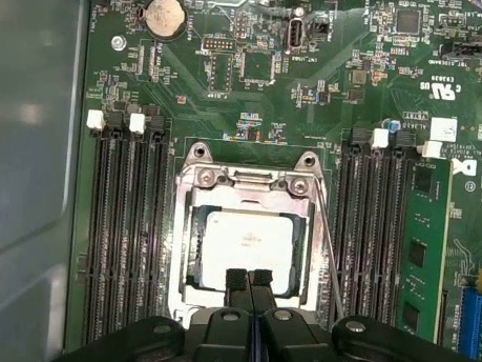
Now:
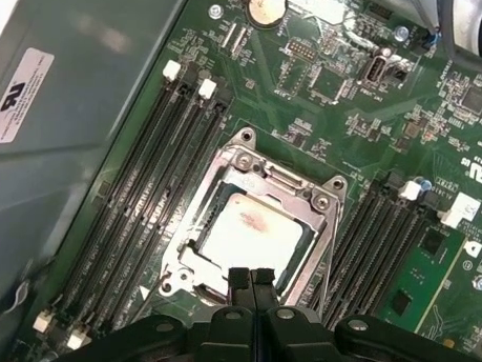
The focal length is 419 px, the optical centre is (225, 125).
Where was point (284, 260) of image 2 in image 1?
[287, 258]
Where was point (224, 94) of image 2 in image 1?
[155, 121]
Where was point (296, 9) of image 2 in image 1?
[196, 7]
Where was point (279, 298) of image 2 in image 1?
[298, 298]
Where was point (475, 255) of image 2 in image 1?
[473, 173]
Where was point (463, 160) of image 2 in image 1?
[422, 85]
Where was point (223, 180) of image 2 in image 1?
[193, 205]
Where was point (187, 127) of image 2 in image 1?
[138, 168]
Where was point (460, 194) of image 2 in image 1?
[433, 119]
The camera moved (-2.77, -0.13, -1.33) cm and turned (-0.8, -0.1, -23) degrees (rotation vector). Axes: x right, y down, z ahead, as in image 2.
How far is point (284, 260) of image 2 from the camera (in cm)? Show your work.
In image 1: (287, 258)
Lens distortion: small
Corrected for the turn = (287, 258) rotated by (0.8, 0.1, 23) degrees = (232, 265)
Parallax in x = 232 − 284 = -52 px
Pixels from centre = 232 − 225 = 7 px
Depth = (focal length × move right − pixels from centre × move ahead) ÷ parallax = (419 × (-2.77) − 7 × (-1.33)) ÷ (-52) = (-1160.63 − (-9.31)) ÷ (-52) = -1151.32 ÷ (-52) = 22.1 cm
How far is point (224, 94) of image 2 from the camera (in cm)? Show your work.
In image 1: (155, 121)
Lens distortion: small
Corrected for the turn = (155, 121) rotated by (0.8, 0.1, 23) degrees = (164, 88)
Parallax in x = 164 − 224 = -60 px
Pixels from centre = 164 − 225 = -61 px
Depth = (focal length × move right − pixels from centre × move ahead) ÷ parallax = (419 × (-2.77) − (-61) × (-1.33)) ÷ (-60) = (-1160.63 − 81.13) ÷ (-60) = -1241.76 ÷ (-60) = 20.7 cm
